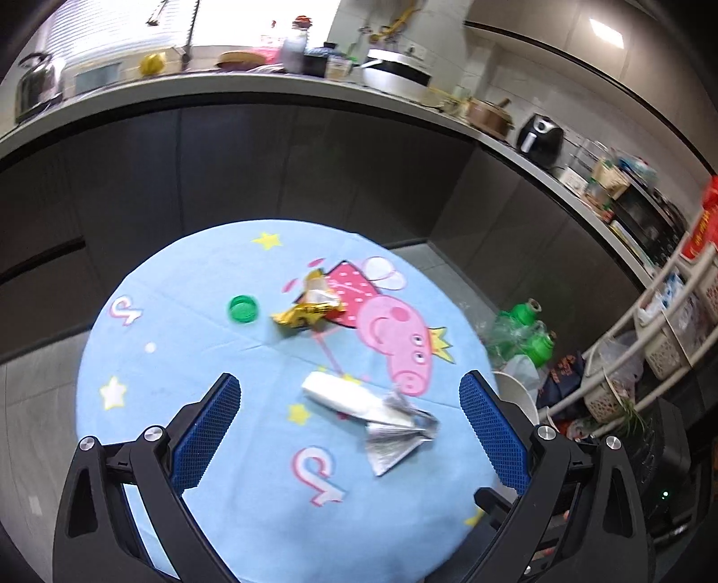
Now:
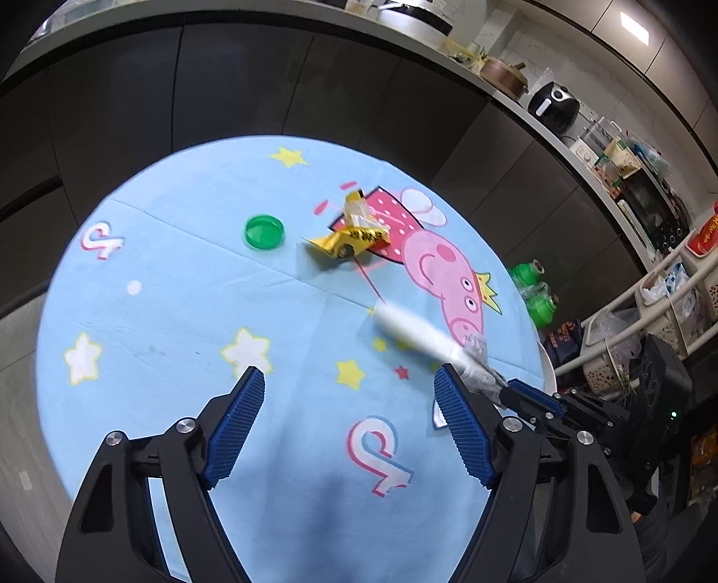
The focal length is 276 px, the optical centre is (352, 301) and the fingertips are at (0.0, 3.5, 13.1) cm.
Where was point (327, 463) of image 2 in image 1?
[276, 477]
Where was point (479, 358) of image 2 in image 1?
[401, 406]
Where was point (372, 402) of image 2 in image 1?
[316, 435]
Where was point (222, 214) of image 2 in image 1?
[213, 293]
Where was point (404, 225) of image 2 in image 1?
[361, 293]
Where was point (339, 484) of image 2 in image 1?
[283, 493]
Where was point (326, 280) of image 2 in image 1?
[288, 345]
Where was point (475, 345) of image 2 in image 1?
[393, 399]
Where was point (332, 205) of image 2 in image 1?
[299, 282]
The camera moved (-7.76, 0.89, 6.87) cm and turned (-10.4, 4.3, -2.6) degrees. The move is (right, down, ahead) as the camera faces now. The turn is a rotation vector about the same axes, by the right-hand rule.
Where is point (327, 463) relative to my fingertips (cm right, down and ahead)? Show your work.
Match in image 1: (276, 477)
Lens distortion: too large to triangulate
Depth ≈ 16.5 cm
Right of the camera ≈ -1.7 cm
Down from the camera ≈ 11.1 cm
From the fingertips = (right, down, depth) − fingertips = (-1.7, 11.1, 16.5) − (0.0, 3.5, 13.1) = (-1.7, 7.6, 3.4) cm
Between the fingers? no
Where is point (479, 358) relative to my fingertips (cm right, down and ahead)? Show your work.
Match in image 1: (401, 406)
Lens distortion: too large to triangulate
Depth ≈ 20.3 cm
Right of the camera ≈ 10.3 cm
Down from the camera ≈ 4.6 cm
From the fingertips = (right, down, depth) − fingertips = (10.3, 4.6, 20.3) − (0.0, 3.5, 13.1) = (10.3, 1.1, 7.2) cm
Between the fingers? no
